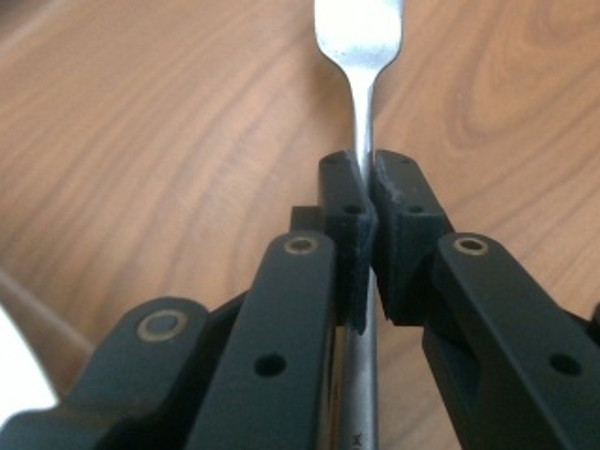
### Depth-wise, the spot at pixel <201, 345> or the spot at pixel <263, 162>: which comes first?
The spot at pixel <201, 345>

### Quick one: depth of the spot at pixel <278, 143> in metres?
~0.124 meters

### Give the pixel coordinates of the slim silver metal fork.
<362, 57>

